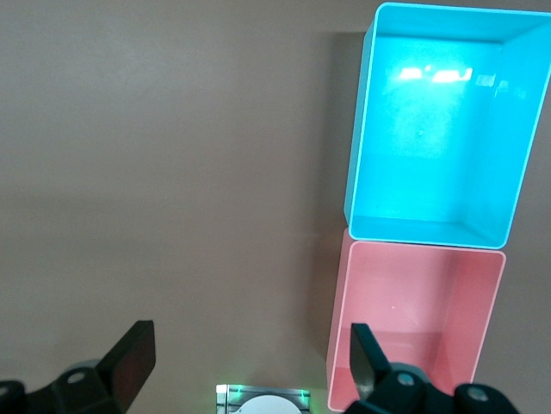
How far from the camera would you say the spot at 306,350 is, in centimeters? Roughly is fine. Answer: 67 centimeters.
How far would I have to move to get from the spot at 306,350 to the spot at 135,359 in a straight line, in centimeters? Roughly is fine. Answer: 60 centimeters.
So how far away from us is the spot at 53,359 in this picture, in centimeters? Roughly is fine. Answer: 68 centimeters.
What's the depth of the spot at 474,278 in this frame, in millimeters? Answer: 574 millimeters.
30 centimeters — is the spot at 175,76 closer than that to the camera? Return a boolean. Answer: False
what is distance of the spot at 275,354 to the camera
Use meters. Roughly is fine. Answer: 0.67 meters.
